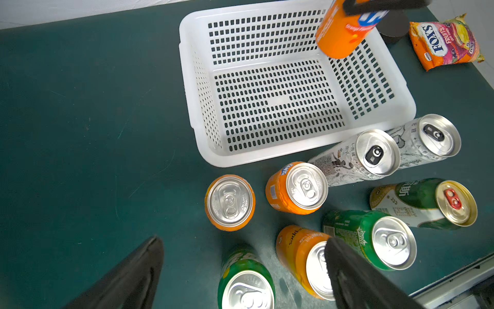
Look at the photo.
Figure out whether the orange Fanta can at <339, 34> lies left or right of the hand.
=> right
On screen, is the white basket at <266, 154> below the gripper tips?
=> no
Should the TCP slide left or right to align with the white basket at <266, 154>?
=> right
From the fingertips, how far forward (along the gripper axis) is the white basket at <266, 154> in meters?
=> 0.14
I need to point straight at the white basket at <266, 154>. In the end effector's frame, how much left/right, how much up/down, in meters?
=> 0.03 right, 0.02 down
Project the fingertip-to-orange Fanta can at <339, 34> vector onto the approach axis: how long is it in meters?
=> 0.21
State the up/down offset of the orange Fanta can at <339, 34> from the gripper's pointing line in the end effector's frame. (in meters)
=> 0.11 up
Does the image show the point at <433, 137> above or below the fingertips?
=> above
